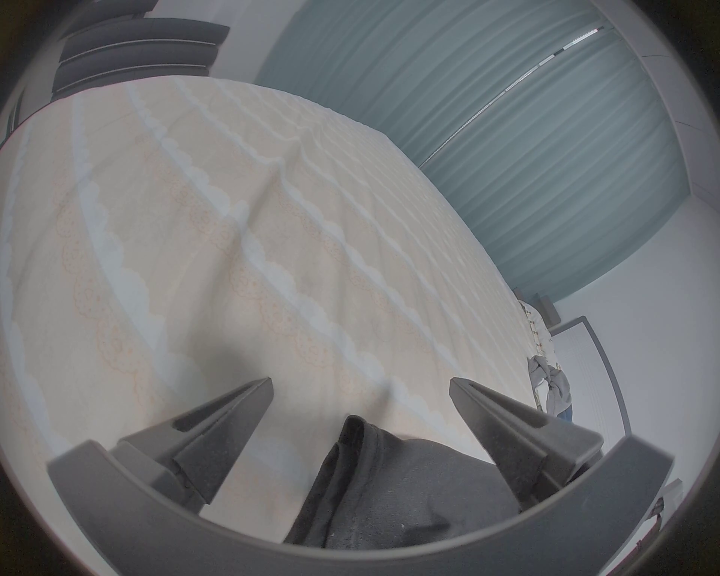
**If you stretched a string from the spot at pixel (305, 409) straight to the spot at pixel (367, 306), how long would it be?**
about 9.1 cm

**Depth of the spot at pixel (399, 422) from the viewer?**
about 12.1 cm

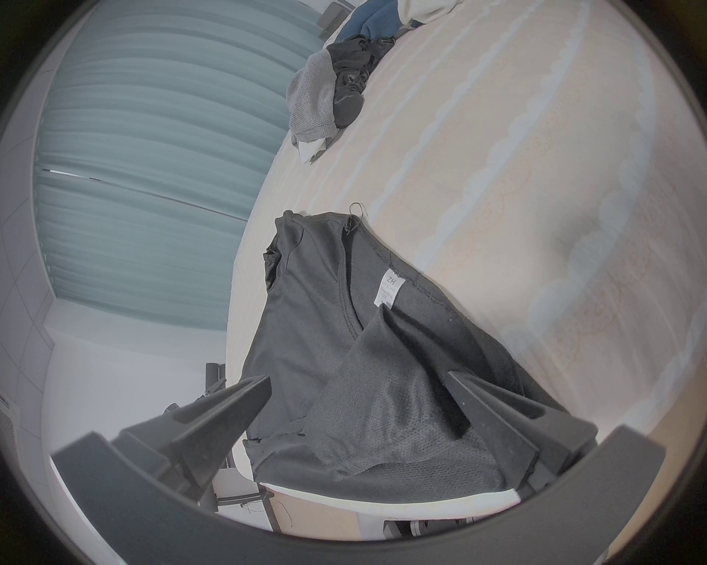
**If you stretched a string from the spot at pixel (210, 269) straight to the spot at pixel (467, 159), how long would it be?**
about 216.7 cm

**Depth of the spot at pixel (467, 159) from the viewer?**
about 10.9 cm

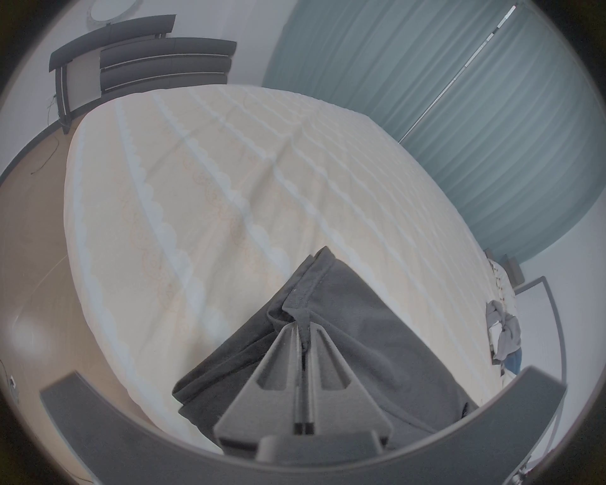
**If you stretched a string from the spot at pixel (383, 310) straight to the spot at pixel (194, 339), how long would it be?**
about 16.9 cm

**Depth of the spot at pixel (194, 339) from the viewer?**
about 8.7 cm

